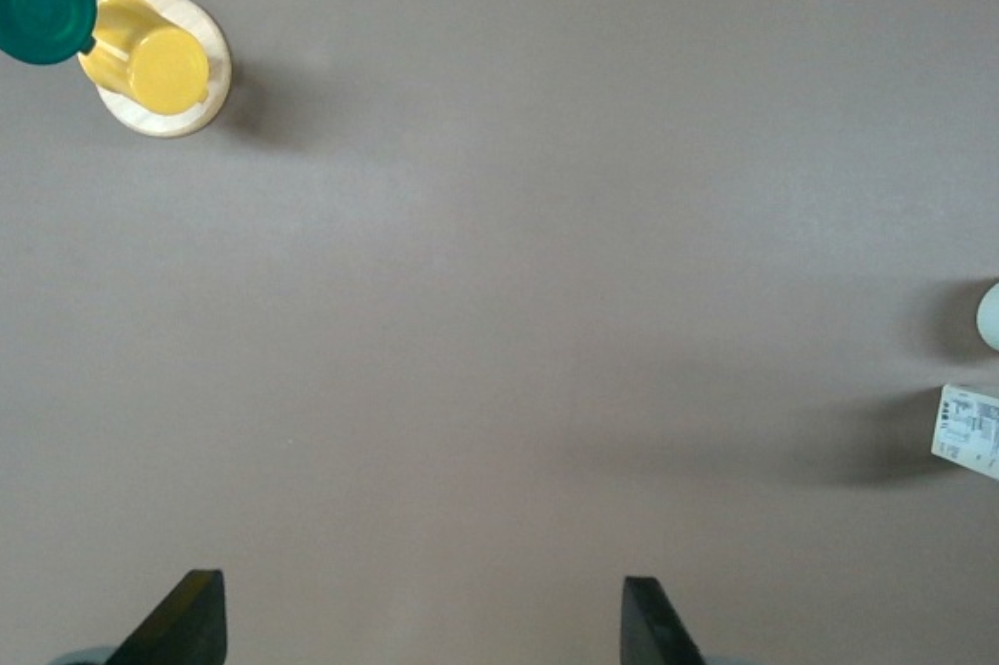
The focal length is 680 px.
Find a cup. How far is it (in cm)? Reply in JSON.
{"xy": [145, 60], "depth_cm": 49.0}
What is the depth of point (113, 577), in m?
0.734
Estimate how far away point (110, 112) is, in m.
0.656
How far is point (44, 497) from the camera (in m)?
0.723
